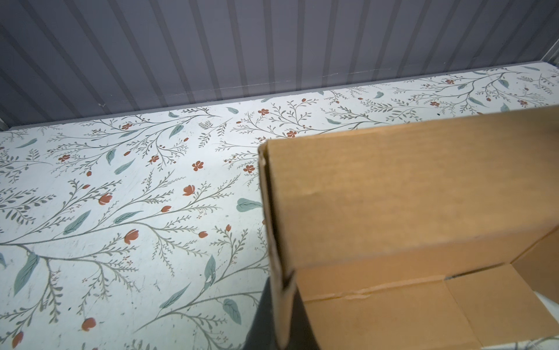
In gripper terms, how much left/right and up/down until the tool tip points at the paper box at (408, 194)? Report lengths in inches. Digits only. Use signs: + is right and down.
(1.5, -2.2)
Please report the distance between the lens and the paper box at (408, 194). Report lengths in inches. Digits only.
2.3
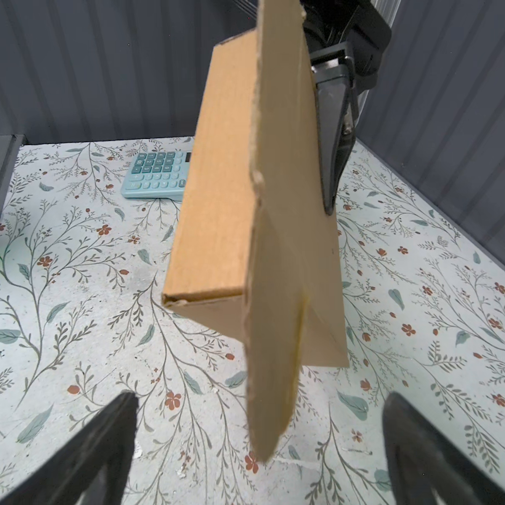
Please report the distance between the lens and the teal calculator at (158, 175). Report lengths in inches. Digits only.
18.6
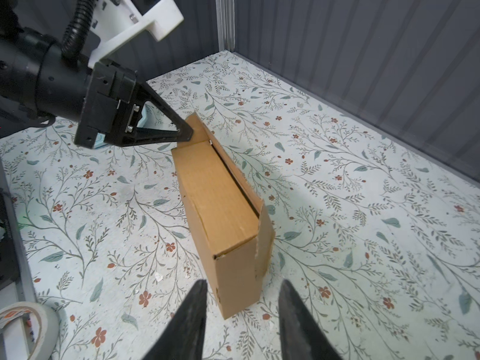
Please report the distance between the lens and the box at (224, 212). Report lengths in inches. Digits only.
7.4
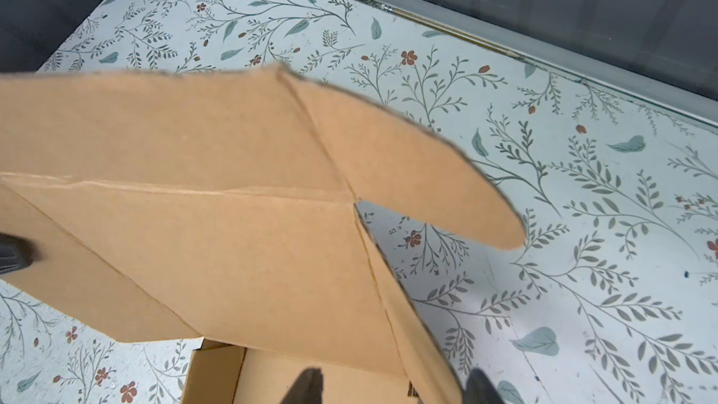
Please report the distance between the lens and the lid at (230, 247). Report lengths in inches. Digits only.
5.6
